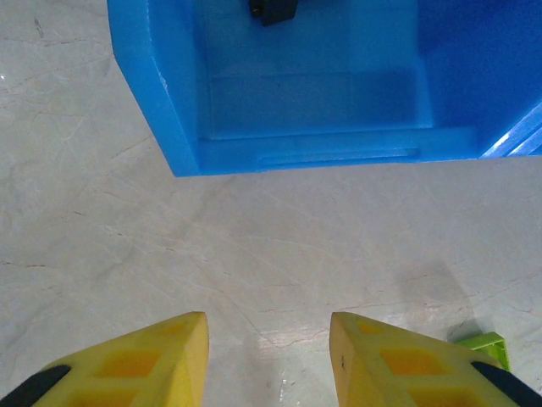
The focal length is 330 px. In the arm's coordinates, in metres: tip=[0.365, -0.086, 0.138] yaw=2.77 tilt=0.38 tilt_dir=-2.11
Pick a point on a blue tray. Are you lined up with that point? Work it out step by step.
Blue tray: at (354, 80)
Spot straight below the gripper: (255, 244)
Error right in the picture ≈ 0.060 m
Error up in the picture ≈ 0.100 m
Picture right, in the arm's axes = (cos(yaw), sin(yaw)) = (cos(2.77), sin(2.77)) = (-0.932, 0.363)
Picture up, in the arm's axes = (-sin(yaw), cos(yaw)) = (-0.363, -0.932)
Move = error right · picture right + error up · picture up = 0.060 · (-0.932, 0.363) + 0.100 · (-0.363, -0.932) = (-0.092, -0.071) m
New position = tip + move = (0.365, -0.086) + (-0.092, -0.071) = (0.273, -0.157) m
Length of the move = √((-0.092)² + (-0.071)²) = 0.116 m
Lined up (within 0.02 m)? 0.116 ≥ 0.02, so no
